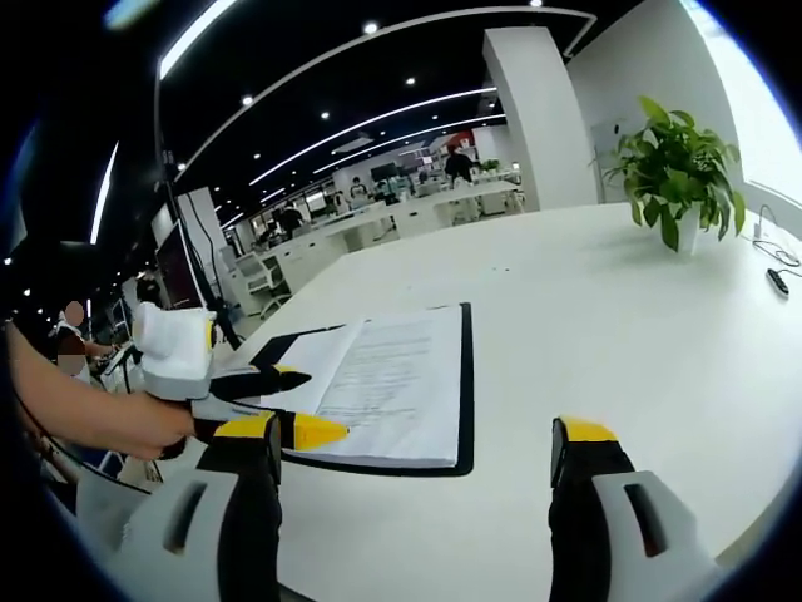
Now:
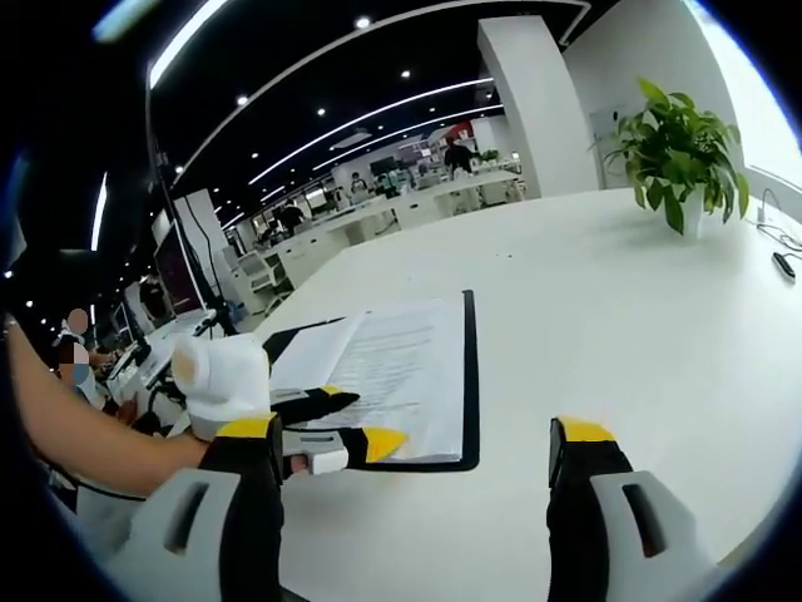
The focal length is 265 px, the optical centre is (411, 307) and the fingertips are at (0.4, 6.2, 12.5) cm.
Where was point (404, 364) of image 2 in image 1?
[401, 372]
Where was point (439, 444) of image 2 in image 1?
[435, 449]
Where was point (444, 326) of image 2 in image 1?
[441, 337]
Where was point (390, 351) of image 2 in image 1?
[388, 359]
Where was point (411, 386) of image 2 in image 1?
[408, 394]
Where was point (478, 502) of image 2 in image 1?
[474, 506]
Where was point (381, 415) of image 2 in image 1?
[378, 420]
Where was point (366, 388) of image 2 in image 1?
[364, 393]
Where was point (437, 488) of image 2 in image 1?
[434, 492]
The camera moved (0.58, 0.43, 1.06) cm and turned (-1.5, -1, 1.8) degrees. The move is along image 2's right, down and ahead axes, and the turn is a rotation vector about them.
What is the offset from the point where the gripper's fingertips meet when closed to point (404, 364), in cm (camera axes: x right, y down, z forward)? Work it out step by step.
In image 1: (401, 372)
Lens distortion: small
With the camera's turn undone = (401, 372) rotated by (1.5, 1, -1.8) degrees = (408, 365)
Parallax in x = 408 - 404 = 4 px, too small to triangulate
Depth ≈ 32.8 cm
Right of the camera = (x - centre x) * depth / focal length = (404 - 411) * 32.8 / 265 = -0.9 cm
Down from the camera = (y - centre y) * depth / focal length = (364 - 307) * 32.8 / 265 = 7.1 cm
Offset = (right, down, depth) - fingertips = (-0.9, 7.1, 32.8) - (0.4, 6.2, 12.5) = (-1.3, 0.9, 20.3) cm
Between the fingers? no
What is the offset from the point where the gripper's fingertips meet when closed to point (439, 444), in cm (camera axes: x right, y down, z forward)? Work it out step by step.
In image 1: (435, 449)
Lens distortion: too large to triangulate
Depth ≈ 21.1 cm
Right of the camera ≈ 2.4 cm
Down from the camera ≈ 12.1 cm
Offset = (right, down, depth) - fingertips = (2.4, 12.1, 21.1) - (0.4, 6.2, 12.5) = (2.0, 5.9, 8.6) cm
Between the fingers? no
